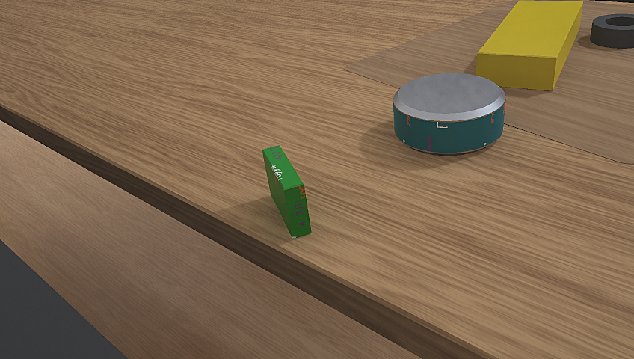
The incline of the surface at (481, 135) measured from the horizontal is 90°.
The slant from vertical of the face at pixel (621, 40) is 0°.
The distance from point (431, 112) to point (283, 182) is 5 in.
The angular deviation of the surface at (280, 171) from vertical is 89°.
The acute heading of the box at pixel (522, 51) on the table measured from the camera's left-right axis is 61°.
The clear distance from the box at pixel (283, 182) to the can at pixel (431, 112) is 4 in.
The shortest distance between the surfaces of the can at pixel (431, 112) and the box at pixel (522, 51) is 2 in.
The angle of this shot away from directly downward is 58°.
